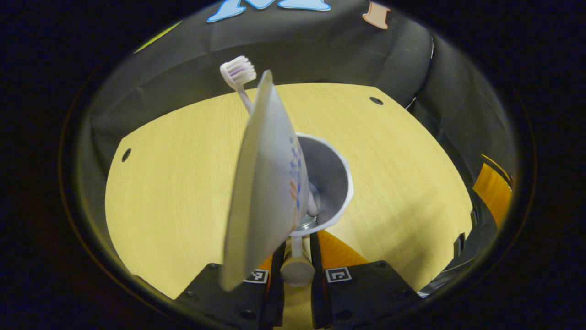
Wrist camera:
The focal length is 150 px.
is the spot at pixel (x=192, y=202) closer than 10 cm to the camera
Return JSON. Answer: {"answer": false}
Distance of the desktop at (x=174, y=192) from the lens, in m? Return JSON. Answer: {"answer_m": 0.205}
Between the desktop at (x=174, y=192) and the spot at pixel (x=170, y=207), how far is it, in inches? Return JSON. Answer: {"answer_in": 1.3}
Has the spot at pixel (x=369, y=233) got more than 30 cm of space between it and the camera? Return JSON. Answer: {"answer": false}
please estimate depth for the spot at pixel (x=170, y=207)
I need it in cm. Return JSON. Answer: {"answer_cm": 18.8}
